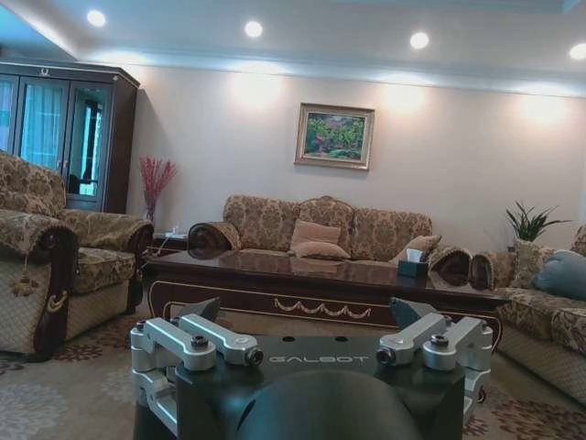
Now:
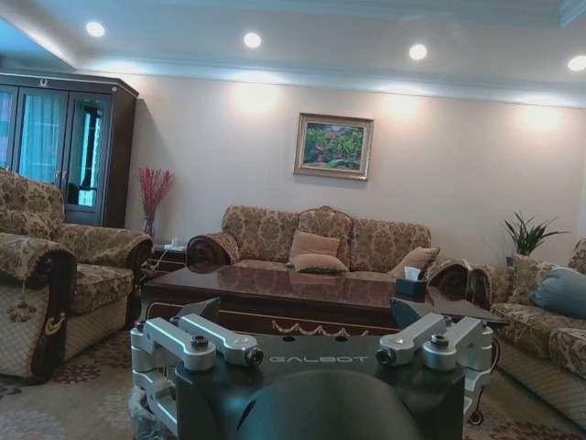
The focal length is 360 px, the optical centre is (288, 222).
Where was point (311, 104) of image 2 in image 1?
[312, 94]
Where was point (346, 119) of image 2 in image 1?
[347, 109]
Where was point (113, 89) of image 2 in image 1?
[115, 78]
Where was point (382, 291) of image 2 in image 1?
[383, 277]
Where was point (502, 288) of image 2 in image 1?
[503, 273]
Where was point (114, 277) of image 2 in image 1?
[116, 259]
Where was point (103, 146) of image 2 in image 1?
[104, 135]
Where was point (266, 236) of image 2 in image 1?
[268, 225]
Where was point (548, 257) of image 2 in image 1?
[548, 243]
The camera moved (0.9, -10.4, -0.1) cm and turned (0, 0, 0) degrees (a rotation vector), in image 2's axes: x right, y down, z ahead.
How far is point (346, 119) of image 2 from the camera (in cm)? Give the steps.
Same point in image 1: (347, 109)
Lens distortion: small
With the camera's turn undone = (347, 109) rotated by (0, 0, 0) degrees = (347, 109)
Parallax in y = 109 − 119 = -10 px
Pixels from centre = 109 − 222 = -113 px
Depth = (focal length × move down − pixels from centre × move ahead) ÷ parallax = (360 × (-10.4) − (-113) × (-0.1)) ÷ (-10) = (-3744 − 11.3) ÷ (-10) = -3755.3 ÷ (-10) = 375.5 cm
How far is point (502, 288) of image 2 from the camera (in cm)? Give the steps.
Same point in image 1: (503, 273)
Lens distortion: small
With the camera's turn undone = (503, 273) rotated by (0, 0, 0) degrees = (503, 273)
Parallax in y = 273 − 288 = -15 px
Pixels from centre = 273 − 222 = 51 px
Depth = (focal length × move down − pixels from centre × move ahead) ÷ parallax = (360 × (-10.4) − 51 × (-0.1)) ÷ (-15) = (-3744 − (-5.1)) ÷ (-15) = -3738.9 ÷ (-15) = 249.3 cm
